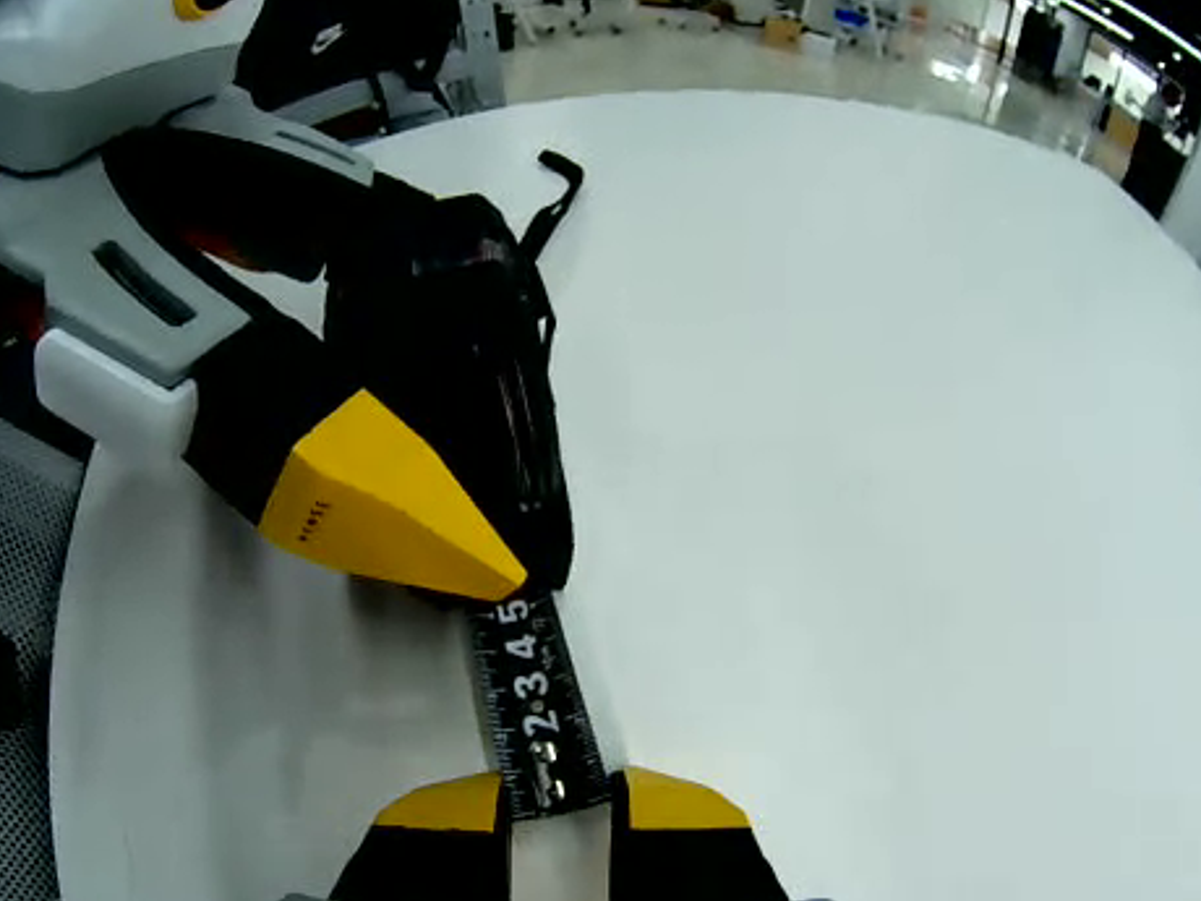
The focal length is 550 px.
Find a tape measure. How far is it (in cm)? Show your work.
Position in the image: (541, 735)
Endpoints: (487, 720), (580, 692)
Span in pixels = sqrt((580 - 487)^2 + (720 - 692)^2) = 97 px
Real span: about 2.2 cm
Distance from the camera = focal length * real span / span in pixels = 550 * 2.2 / 97 = 12.5 cm
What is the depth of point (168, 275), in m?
0.089
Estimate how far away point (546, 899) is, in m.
0.112
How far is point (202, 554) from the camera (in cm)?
17.2
